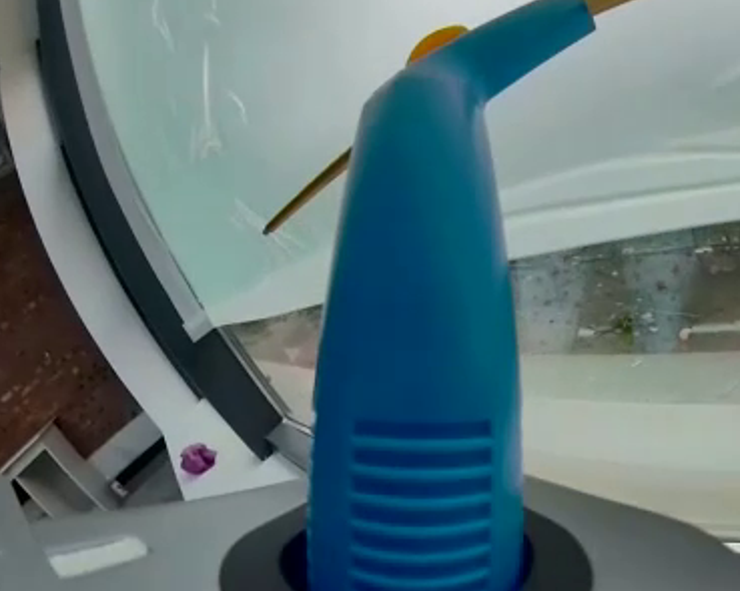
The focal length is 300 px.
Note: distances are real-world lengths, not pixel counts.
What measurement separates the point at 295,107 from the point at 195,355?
2.194 feet

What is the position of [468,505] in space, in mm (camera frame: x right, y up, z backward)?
(15, -34, -41)

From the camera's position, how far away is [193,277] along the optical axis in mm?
623

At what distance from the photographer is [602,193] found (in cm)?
10.1

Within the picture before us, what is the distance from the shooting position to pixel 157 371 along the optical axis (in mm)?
1371

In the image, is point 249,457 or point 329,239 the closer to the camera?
point 329,239

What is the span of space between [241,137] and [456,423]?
11.41 inches

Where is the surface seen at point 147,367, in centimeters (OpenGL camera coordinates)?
(-110.5, -33.6, -134.4)

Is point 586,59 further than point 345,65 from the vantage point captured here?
No

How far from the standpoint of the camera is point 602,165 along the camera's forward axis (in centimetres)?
9.6

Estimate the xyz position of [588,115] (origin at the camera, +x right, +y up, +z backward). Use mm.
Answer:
(82, 73, -90)

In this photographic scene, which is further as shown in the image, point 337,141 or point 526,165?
point 337,141

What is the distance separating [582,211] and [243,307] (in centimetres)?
47.4

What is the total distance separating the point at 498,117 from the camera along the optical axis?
115 mm

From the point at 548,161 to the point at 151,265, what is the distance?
0.783 m

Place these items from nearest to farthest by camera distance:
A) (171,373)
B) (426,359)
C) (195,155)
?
(426,359) < (195,155) < (171,373)

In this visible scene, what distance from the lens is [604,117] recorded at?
0.087 meters

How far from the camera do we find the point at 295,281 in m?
0.315

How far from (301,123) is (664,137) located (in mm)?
204

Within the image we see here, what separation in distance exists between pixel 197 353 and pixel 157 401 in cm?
100.8

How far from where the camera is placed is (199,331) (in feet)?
2.266

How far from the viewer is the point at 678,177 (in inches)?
3.00

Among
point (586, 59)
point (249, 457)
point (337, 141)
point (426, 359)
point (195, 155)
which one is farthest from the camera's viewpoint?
point (249, 457)
